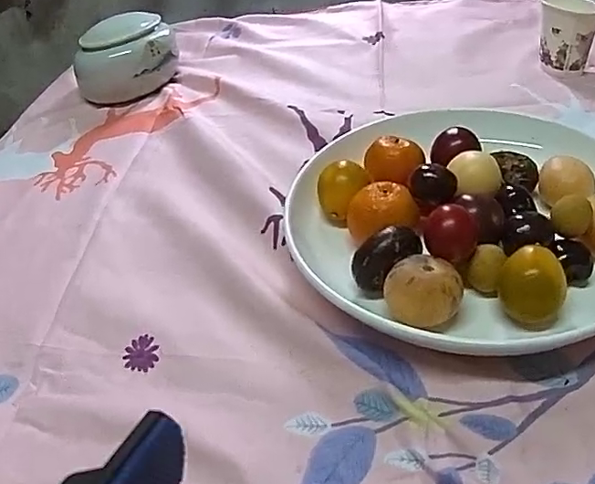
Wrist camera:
Q: I want the depth gap: how far behind the spot at pixel (x=207, y=449) is the spot at pixel (x=349, y=57)?
Options: 67 cm | 37 cm
A: 37 cm
Q: farther from camera: the spot at pixel (x=176, y=313) or the spot at pixel (x=370, y=108)?
Options: the spot at pixel (x=370, y=108) | the spot at pixel (x=176, y=313)
A: the spot at pixel (x=370, y=108)
Q: Of the spot at pixel (x=188, y=256) and the spot at pixel (x=196, y=325), which lies nearer to the camera?
Options: the spot at pixel (x=188, y=256) | the spot at pixel (x=196, y=325)
A: the spot at pixel (x=196, y=325)
Q: Say the depth of the spot at pixel (x=575, y=347).
Options: 50 cm | 28 cm
A: 28 cm
Q: Roughly how far is the spot at pixel (x=207, y=449) from the spot at pixel (x=575, y=347) in the actual scene?
Options: 11 cm | 21 cm
A: 21 cm
